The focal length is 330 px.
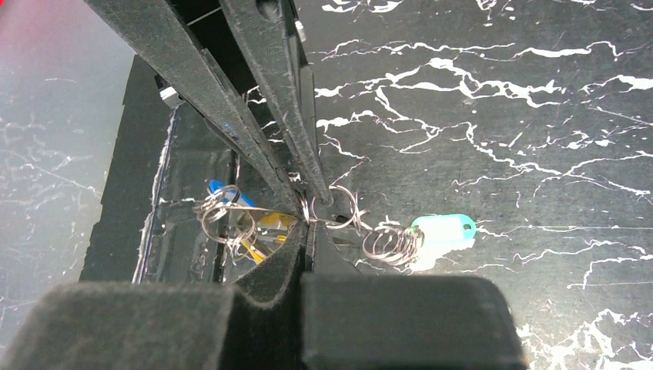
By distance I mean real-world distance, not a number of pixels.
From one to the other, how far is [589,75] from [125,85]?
0.44 meters

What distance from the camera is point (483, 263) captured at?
0.25m

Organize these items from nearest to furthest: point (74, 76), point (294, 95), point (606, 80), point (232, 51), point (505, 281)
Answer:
point (294, 95) → point (232, 51) → point (505, 281) → point (606, 80) → point (74, 76)

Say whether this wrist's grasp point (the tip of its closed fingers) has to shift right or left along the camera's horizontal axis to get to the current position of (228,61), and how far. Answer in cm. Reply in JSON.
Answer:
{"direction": "left", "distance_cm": 3.7}

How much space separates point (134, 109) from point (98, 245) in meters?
0.14

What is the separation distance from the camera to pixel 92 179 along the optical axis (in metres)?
0.31

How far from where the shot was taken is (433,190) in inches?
10.64

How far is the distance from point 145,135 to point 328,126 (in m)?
0.18

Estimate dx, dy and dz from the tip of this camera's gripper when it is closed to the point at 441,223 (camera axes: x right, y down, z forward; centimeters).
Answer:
(9.7, 0.9, 11.1)

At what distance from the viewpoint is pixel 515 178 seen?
265 millimetres

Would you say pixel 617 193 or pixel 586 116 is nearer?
pixel 617 193

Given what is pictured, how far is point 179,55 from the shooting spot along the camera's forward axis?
11.0 centimetres

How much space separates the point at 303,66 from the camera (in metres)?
0.17

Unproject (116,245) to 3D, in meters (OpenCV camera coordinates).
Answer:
(-0.182, 0.049, 0.286)

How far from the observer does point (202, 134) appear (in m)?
0.32

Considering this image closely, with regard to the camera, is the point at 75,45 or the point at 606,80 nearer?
the point at 606,80

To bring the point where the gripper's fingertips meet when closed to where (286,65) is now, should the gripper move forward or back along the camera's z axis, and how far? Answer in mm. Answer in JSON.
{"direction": "back", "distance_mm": 29}

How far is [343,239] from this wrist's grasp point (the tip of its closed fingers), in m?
0.12

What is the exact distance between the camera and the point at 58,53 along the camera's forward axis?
37.6 centimetres

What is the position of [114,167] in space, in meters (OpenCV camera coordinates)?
(-0.201, -0.020, 0.313)

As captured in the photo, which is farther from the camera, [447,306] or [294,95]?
[294,95]

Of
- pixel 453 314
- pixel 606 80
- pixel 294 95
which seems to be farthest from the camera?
pixel 606 80

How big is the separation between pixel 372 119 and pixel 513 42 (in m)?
0.15

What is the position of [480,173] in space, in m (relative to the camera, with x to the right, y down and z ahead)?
(0.124, -0.012, 0.270)

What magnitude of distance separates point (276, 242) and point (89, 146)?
0.22 meters

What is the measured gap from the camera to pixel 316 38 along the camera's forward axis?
337 mm

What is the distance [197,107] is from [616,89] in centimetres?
33.7
